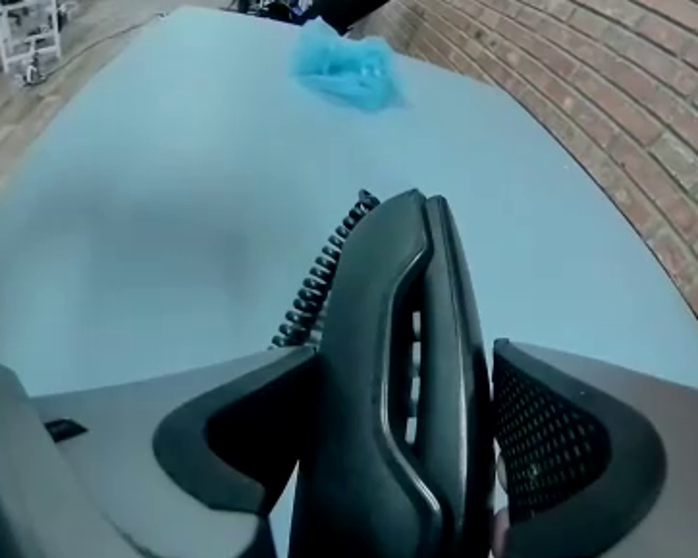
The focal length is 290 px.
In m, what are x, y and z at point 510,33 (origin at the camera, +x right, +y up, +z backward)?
(0.424, 0.658, -0.527)

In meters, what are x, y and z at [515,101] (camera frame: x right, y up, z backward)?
(0.413, 0.435, -0.557)

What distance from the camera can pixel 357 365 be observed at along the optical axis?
10.8cm

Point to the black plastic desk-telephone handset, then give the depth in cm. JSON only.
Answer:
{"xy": [405, 346], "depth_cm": 10.8}

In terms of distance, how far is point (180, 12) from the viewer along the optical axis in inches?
13.28

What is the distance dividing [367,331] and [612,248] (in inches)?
15.90

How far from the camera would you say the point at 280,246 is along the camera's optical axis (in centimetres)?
19.4

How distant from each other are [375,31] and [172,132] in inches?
73.15

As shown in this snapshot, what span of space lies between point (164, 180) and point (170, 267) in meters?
0.07

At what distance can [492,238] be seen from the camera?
0.25m

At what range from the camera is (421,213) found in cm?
12.0

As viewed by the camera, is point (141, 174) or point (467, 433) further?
point (141, 174)

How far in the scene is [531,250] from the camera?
25.4 centimetres

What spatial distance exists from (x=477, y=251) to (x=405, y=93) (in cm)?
29.4

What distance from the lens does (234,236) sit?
189 millimetres

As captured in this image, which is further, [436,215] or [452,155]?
[452,155]

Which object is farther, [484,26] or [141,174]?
[484,26]

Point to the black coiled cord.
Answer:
[326, 265]

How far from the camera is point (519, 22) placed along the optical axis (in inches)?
19.16
